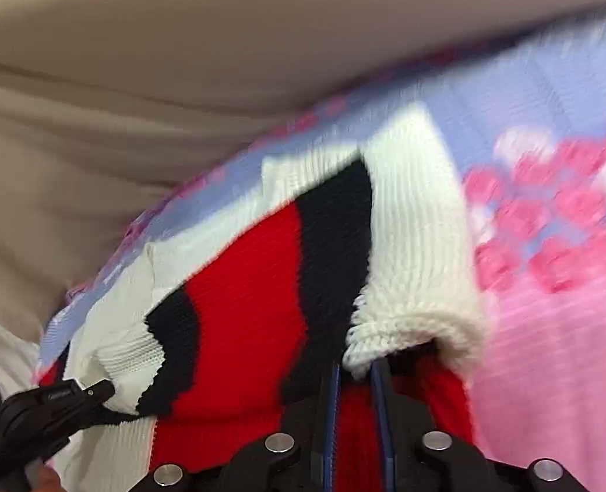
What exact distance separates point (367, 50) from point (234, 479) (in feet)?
1.300

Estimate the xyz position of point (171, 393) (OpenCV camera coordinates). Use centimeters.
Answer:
(-9.0, 9.5, 21.5)

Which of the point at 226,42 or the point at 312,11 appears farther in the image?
the point at 226,42

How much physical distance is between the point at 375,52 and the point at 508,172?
0.815 ft

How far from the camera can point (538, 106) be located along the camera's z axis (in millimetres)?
189

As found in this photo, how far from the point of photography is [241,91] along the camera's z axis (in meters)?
0.419

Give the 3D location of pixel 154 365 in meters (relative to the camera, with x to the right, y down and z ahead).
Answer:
(-0.113, 0.085, 0.243)

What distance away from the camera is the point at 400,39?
32.8 cm

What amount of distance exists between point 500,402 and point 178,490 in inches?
4.43

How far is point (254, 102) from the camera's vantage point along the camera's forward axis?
0.437m

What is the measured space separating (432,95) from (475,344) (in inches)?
9.02

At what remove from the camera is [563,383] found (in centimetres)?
9.9

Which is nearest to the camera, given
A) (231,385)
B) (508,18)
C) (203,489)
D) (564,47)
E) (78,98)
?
(203,489)

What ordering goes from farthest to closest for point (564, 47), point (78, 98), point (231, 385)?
1. point (78, 98)
2. point (564, 47)
3. point (231, 385)

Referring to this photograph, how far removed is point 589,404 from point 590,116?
17.2cm

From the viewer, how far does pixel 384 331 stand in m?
0.123

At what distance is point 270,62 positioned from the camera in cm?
37.1

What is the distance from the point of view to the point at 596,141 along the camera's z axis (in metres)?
0.147

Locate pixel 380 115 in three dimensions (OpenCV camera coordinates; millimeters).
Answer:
(66, -117, 303)

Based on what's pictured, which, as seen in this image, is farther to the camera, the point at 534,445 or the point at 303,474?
the point at 534,445

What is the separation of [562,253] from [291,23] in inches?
12.63

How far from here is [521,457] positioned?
3.65 inches

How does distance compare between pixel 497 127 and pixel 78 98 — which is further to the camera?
pixel 78 98
